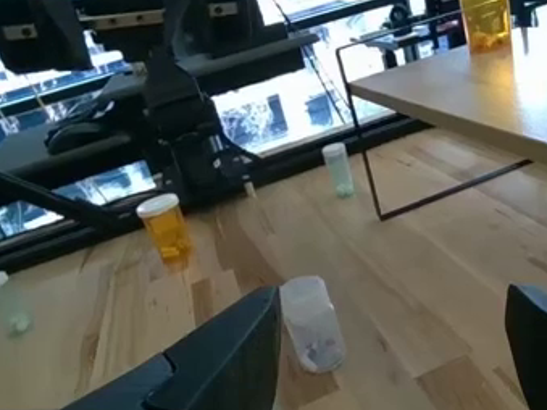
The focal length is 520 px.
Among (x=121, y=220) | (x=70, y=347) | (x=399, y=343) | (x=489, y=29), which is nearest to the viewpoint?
(x=399, y=343)

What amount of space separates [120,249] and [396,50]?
2015mm

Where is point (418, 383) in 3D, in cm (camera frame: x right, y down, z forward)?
(9.0, 11.0, 31.0)

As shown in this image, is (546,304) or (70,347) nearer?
(546,304)

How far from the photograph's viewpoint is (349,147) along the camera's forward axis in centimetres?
76.0

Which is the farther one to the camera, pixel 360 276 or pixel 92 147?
pixel 92 147

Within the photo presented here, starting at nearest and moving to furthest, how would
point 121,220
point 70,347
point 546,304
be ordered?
point 546,304
point 70,347
point 121,220

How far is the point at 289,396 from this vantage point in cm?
33.9

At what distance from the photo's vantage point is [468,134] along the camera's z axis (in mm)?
289

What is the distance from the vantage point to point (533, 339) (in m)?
0.09

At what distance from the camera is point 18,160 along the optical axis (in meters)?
1.11

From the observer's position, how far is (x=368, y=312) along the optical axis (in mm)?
396

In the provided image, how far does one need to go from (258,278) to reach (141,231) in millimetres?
273

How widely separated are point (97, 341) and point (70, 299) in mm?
118

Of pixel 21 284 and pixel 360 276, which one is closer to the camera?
pixel 360 276

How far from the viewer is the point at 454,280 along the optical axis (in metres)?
0.40

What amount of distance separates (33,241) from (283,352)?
1.634ft

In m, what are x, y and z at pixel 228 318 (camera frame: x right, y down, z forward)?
(-0.007, 0.019, 0.088)

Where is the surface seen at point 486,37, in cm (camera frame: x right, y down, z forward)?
(18.8, -14.8, 44.2)

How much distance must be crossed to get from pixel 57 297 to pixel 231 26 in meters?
0.36

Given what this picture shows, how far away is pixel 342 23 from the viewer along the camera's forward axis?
3097 millimetres

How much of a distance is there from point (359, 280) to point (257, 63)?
2.373 feet

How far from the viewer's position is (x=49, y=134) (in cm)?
114.8
